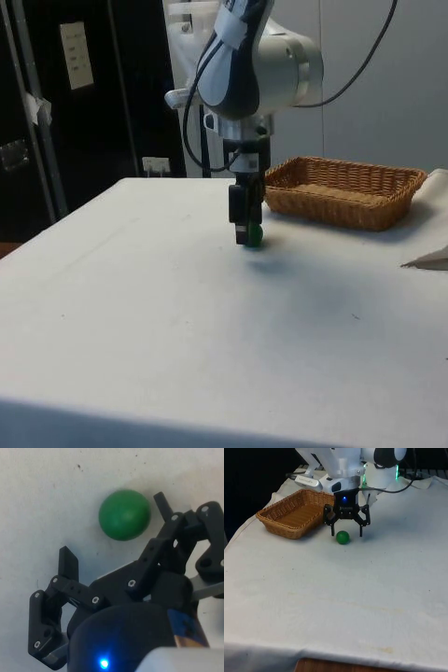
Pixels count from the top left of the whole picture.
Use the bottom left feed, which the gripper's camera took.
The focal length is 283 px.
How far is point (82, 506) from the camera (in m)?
0.261
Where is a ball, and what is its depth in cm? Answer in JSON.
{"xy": [123, 515], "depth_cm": 22.1}
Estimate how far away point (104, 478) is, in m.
0.243
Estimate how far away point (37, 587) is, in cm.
33.1
